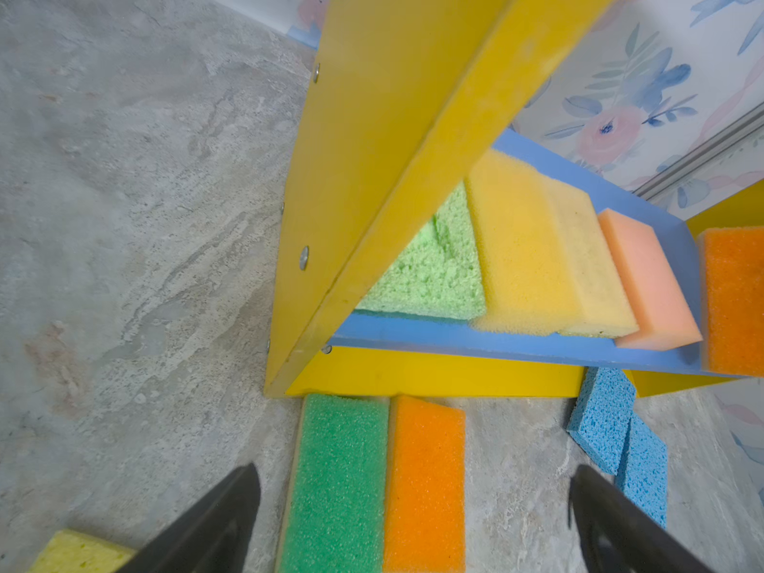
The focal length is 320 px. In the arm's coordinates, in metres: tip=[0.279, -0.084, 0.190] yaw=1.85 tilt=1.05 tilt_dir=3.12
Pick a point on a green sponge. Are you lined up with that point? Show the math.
Green sponge: at (339, 481)
Spot straight below the gripper: (299, 488)
Gap right in the picture ≈ 0.028 m
Gap up in the picture ≈ 0.004 m
Picture right, in the arm's axes = (cos(yaw), sin(yaw)) = (cos(1.85), sin(1.85)) = (-0.276, 0.961)
Picture up, in the arm's axes = (-sin(yaw), cos(yaw)) = (-0.961, -0.276)
Move = gap right · picture right + gap up · picture up = 0.028 · (-0.276, 0.961) + 0.004 · (-0.961, -0.276) = (-0.012, 0.026) m
New position = tip + move = (0.279, -0.084) + (-0.012, 0.026) = (0.267, -0.058) m
Length of the move = √((-0.012)² + 0.026²) = 0.029 m
Lined up (within 0.02 m)? 0.029 ≥ 0.02, so no
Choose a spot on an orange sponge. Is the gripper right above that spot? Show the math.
Orange sponge: at (424, 481)
Spot straight below the gripper: (299, 488)
Gap right in the picture ≈ 0.098 m
Gap up in the picture ≈ 0.004 m
Picture right, in the arm's axes = (cos(yaw), sin(yaw)) = (cos(1.85), sin(1.85)) = (-0.276, 0.961)
Picture up, in the arm's axes = (-sin(yaw), cos(yaw)) = (-0.961, -0.276)
Move = gap right · picture right + gap up · picture up = 0.098 · (-0.276, 0.961) + 0.004 · (-0.961, -0.276) = (-0.031, 0.093) m
New position = tip + move = (0.279, -0.084) + (-0.031, 0.093) = (0.248, 0.009) m
Length of the move = √((-0.031)² + 0.093²) = 0.098 m
Lined up (within 0.02 m)? 0.098 ≥ 0.02, so no
